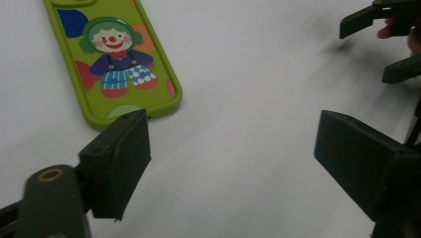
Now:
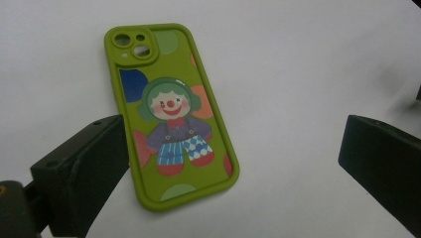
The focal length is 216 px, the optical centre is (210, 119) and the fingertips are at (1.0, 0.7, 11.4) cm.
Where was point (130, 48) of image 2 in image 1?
out of view
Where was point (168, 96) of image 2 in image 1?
[109, 32]
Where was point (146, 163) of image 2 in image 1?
[90, 87]
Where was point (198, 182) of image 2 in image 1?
[143, 103]
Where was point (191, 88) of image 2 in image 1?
[132, 26]
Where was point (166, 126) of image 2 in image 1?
[109, 57]
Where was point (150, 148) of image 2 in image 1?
[94, 75]
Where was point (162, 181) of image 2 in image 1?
[108, 103]
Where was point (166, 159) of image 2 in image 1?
[110, 84]
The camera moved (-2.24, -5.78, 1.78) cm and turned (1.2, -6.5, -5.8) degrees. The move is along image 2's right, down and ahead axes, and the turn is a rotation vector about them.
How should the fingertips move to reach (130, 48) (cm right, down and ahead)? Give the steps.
Match in image 1: out of view, so can't triangulate
Depth by eye ≈ 18.0 cm
Right of the camera = (x - centre x) · depth / focal length = (130 - 210) · 18.0 / 216 = -6.7 cm
Down from the camera = (y - centre y) · depth / focal length = (48 - 119) · 18.0 / 216 = -5.9 cm
Offset = (right, down, depth) - fingertips = (-6.7, -5.9, 18.0) - (1.0, 0.7, 11.4) = (-7.7, -6.6, 6.6) cm
Between the fingers? no
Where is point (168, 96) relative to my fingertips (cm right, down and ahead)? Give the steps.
Match in image 1: (109, 32)
Lens distortion: small
Corrected for the turn = (109, 32) rotated by (-1.2, 6.5, 5.8) degrees = (147, 33)
Shift in y = 33 - 96 = -63 px
Pixels from centre = 33 - 119 = -86 px
Depth = (focal length · move down - pixels from centre · move ahead) / shift = (216 · (-5.78) - (-86) · 1.78) / (-63) = (-1248.48 - (-153.08)) / (-63) = -1095.4 / (-63) = 17.4 cm
Right of the camera = (x - centre x) · depth / focal length = (168 - 210) · 17.4 / 216 = -3.4 cm
Down from the camera = (y - centre y) · depth / focal length = (96 - 119) · 17.4 / 216 = -1.9 cm
Offset = (right, down, depth) - fingertips = (-3.4, -1.9, 17.4) - (1.0, 0.7, 11.4) = (-4.4, -2.6, 6.0) cm
Between the fingers? no
